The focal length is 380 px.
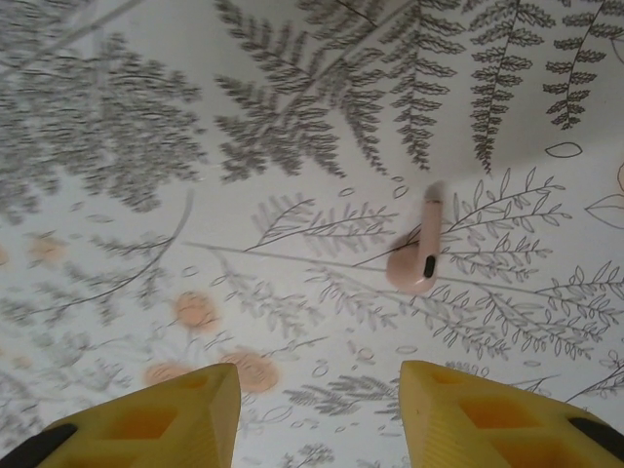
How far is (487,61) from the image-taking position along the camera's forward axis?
99 millimetres

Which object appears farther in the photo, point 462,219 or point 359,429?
point 359,429

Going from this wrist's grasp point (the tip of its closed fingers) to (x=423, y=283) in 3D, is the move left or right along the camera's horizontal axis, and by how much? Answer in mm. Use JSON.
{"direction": "right", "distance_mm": 34}

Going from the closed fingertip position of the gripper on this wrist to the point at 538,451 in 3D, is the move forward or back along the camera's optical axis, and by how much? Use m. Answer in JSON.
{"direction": "back", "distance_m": 0.035}

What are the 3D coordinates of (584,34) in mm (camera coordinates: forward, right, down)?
(93, 67, -49)

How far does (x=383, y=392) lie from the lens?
167 mm

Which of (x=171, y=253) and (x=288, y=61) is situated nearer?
(x=288, y=61)

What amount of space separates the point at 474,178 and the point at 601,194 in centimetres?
3.7

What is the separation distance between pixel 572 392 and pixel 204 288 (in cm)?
15.3

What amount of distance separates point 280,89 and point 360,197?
0.04 metres

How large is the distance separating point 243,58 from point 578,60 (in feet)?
0.29

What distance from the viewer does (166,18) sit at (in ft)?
0.35

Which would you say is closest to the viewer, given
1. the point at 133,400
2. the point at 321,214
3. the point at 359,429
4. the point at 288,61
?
the point at 133,400

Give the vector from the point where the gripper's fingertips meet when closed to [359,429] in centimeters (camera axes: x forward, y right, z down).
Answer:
(8.9, 2.0, 5.9)

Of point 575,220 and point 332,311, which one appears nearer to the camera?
point 575,220

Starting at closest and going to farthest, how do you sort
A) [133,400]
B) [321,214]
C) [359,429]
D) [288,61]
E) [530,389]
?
1. [133,400]
2. [288,61]
3. [321,214]
4. [530,389]
5. [359,429]

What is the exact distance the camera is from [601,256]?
120 millimetres

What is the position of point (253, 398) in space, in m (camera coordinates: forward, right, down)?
(0.183, -0.030, 0.080)

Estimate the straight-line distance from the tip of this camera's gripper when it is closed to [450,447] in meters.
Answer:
0.04

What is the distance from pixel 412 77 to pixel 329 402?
142 mm

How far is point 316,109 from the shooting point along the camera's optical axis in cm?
11.2

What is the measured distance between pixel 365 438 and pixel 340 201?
0.415 feet

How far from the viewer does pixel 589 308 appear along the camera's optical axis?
0.426 feet

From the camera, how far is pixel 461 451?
0.187 ft

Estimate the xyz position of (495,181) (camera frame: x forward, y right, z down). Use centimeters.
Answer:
(11.4, 5.5, -1.6)

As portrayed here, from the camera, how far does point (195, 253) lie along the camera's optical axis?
0.15m

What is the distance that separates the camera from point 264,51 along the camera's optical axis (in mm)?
107
